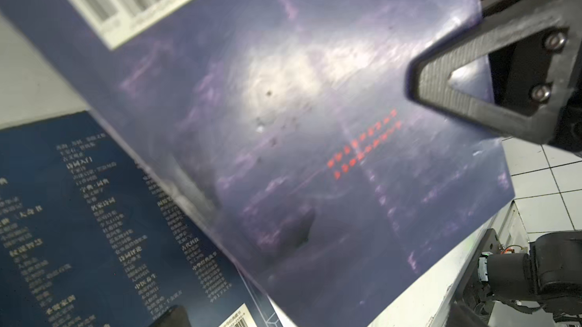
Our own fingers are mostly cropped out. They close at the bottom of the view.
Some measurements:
end effector line-up move for the blue book located at (237, 46): left 2.3 centimetres, up 8.2 centimetres
